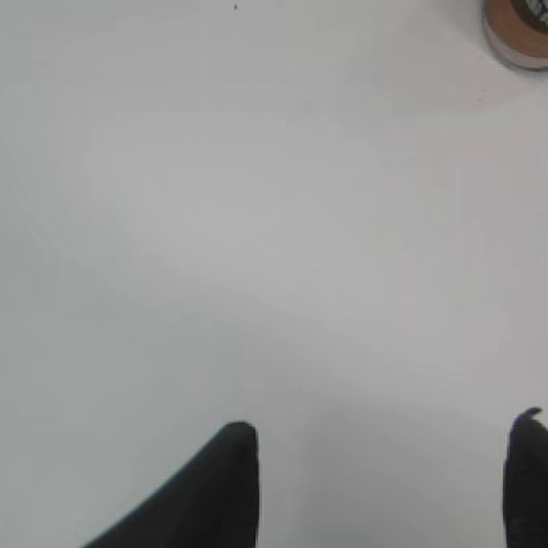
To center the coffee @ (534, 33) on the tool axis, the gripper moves 6 centimetres to the right and 8 centimetres up.
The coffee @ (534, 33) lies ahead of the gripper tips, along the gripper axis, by 19 centimetres.
